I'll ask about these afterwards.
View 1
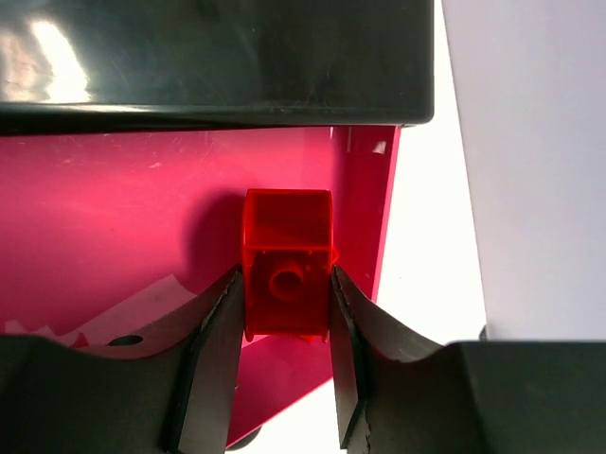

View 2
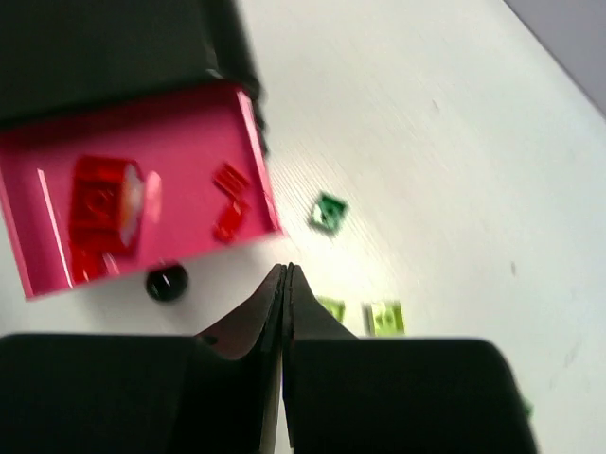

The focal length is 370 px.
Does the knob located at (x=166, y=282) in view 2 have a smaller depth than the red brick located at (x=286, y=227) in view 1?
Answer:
No
